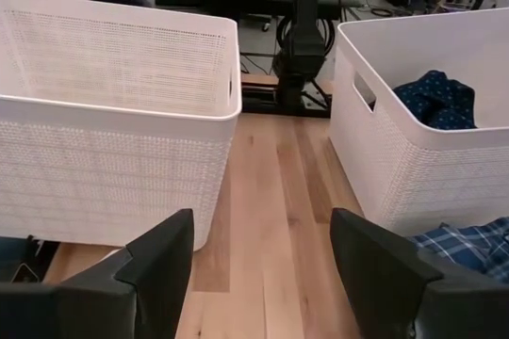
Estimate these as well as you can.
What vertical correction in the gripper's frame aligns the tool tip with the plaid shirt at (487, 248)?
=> 14.3cm down
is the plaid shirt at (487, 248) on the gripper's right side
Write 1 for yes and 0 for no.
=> 1
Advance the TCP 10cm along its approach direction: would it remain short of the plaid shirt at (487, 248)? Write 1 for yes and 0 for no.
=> 1
